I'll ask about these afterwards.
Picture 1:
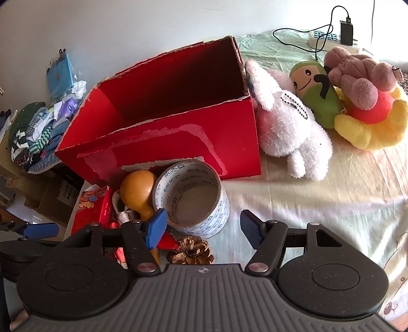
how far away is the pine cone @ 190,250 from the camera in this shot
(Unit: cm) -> Roughly 18.8 cm.
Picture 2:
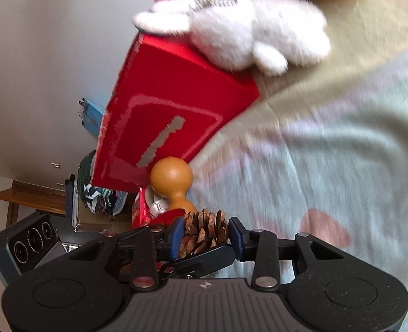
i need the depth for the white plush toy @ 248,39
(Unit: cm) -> Around 13.8 cm.
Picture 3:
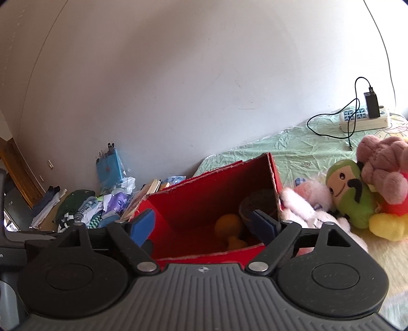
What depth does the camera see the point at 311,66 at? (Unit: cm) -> The depth is 50.0 cm.
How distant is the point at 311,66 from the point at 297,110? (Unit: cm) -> It's about 17.3 cm.
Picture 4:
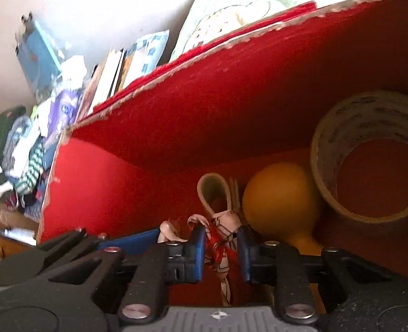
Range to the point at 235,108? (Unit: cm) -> 18.5 cm or so.
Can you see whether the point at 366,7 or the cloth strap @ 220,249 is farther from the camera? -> I'd go with the cloth strap @ 220,249.
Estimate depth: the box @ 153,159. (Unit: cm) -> 28.1 cm or so.
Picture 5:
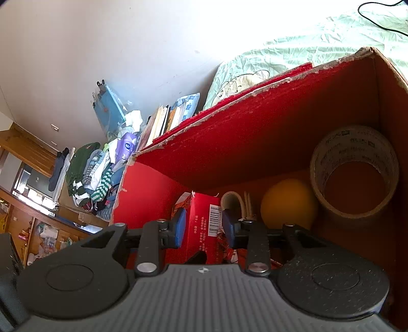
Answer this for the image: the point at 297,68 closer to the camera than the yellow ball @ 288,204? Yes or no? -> Yes
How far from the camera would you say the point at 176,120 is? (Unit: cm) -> Looks like 53.9 cm.
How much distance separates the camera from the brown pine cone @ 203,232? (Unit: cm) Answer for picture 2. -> Maybe 14.7 cm.
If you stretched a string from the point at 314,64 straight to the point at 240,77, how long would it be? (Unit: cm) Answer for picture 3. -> It comes to 26.5 cm.
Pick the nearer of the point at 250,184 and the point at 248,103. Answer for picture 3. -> Closer: the point at 250,184
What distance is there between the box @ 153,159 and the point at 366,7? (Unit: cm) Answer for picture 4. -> I get 23.3 cm.
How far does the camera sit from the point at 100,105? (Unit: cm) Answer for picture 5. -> Looks like 75.8 cm.
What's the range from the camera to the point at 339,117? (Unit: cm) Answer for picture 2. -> Depth: 12.3 cm.
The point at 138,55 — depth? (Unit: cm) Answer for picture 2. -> Maybe 14.7 cm.
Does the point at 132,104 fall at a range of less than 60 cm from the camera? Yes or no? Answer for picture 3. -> No
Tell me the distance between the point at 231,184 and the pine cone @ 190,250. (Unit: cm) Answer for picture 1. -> They're about 10.7 cm apart.
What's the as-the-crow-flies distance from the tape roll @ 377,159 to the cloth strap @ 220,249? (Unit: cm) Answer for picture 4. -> Looks like 13.0 cm.
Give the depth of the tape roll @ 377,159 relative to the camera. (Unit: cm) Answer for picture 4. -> 17.7 cm.
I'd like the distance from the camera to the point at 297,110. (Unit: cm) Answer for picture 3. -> About 59.9 cm.
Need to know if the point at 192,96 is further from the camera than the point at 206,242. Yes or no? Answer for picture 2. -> Yes
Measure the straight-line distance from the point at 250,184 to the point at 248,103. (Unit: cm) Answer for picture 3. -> I get 39.6 cm.
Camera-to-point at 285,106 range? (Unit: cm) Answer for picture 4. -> Maybe 17.3 cm.
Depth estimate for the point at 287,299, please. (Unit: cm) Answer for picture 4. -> It's 6.0 cm away.
